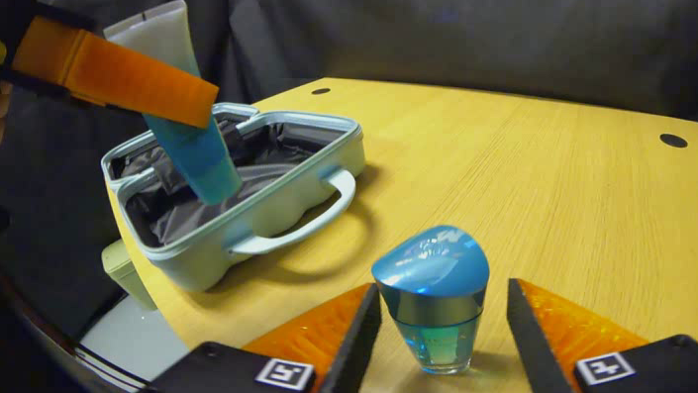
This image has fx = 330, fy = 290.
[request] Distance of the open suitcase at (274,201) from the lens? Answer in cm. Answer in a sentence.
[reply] Along the camera's viewing axis, the open suitcase at (274,201) is 33.2 centimetres out.
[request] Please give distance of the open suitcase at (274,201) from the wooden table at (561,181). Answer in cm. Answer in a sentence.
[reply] As the crow flies, the open suitcase at (274,201) to the wooden table at (561,181) is 34.6 centimetres.
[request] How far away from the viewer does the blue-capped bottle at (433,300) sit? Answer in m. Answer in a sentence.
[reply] The blue-capped bottle at (433,300) has a depth from the camera of 0.110 metres.
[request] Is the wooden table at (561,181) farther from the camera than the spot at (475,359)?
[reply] yes
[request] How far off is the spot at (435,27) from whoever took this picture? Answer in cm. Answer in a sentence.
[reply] In this image, the depth of the spot at (435,27) is roughly 63.7 centimetres.
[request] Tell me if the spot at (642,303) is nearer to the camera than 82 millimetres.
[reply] no
